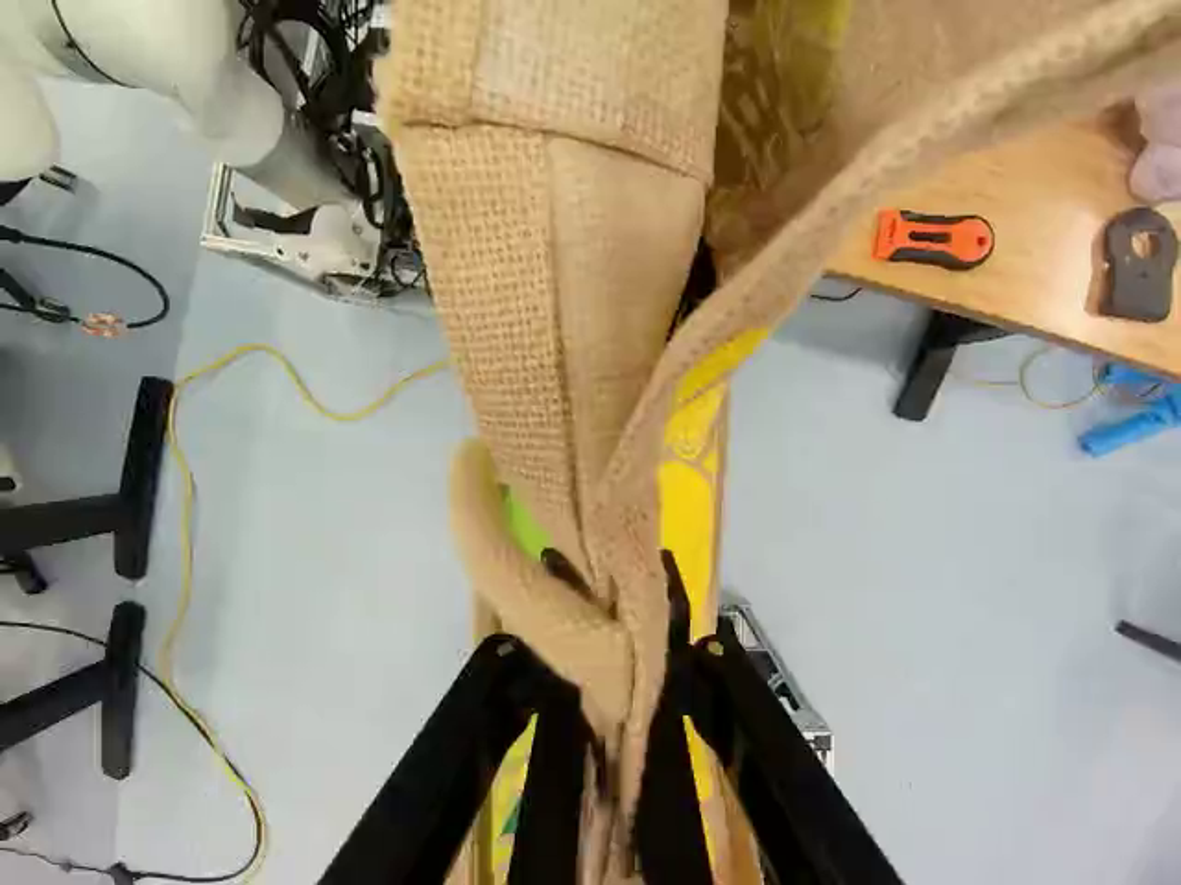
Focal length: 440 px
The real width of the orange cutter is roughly 4.6 centimetres.
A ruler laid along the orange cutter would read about 10.7 centimetres.
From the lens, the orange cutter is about 41.9 centimetres away.
